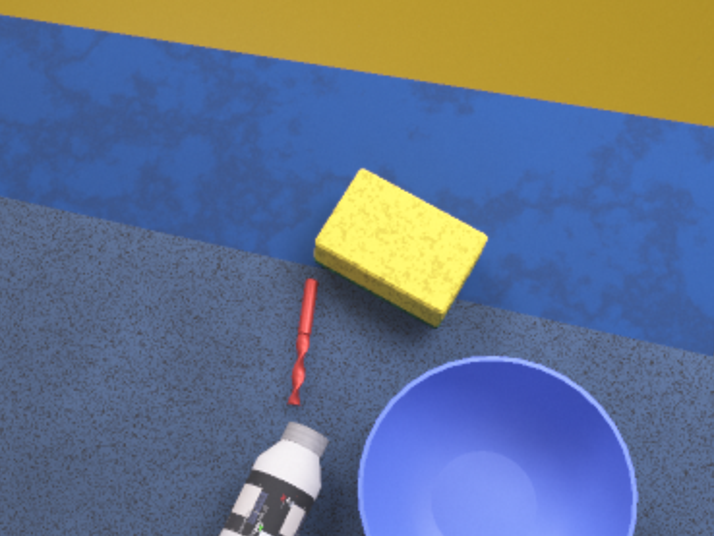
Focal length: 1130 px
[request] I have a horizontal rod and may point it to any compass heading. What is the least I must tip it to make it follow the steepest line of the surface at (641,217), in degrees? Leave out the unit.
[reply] 0
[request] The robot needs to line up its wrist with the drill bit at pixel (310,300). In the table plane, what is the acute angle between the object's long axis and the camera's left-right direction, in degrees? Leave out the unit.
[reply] 83
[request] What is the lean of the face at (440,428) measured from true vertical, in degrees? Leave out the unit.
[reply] 50
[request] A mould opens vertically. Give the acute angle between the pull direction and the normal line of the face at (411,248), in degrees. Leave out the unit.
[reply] 0
